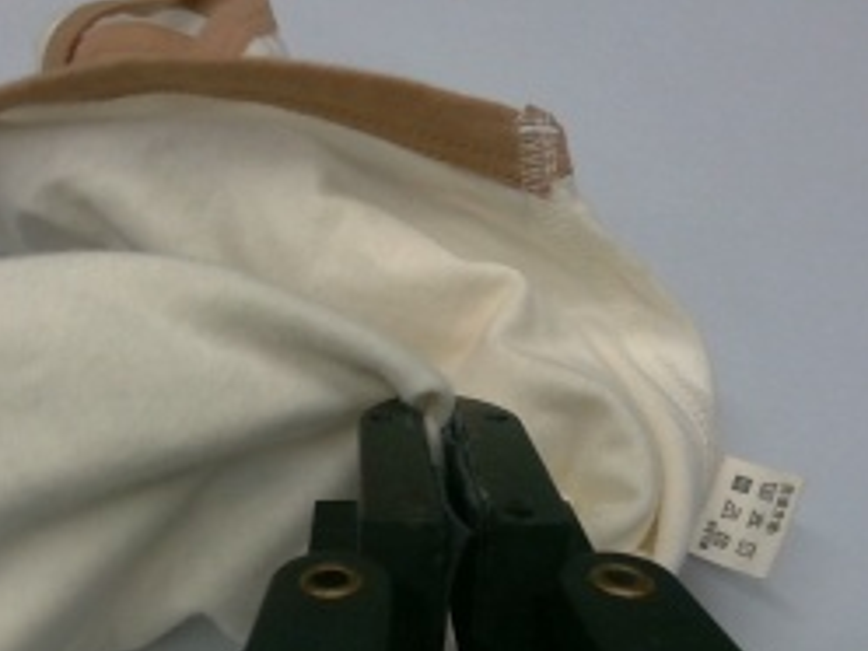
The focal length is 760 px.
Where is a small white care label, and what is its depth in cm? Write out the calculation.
Location: (747, 516)
Edge pixels: (728, 569), (765, 471)
Span in the image = sqrt((765 - 728)^2 + (569 - 471)^2) = 105 px
True span ≈ 1.8 cm
Distance = focal length * true span / span in the image = 760 * 1.8 / 105 = 13.0 cm
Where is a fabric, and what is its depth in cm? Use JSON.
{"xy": [425, 376], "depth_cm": 10.8}
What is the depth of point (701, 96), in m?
0.226
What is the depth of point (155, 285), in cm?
10.1
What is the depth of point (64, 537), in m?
0.102
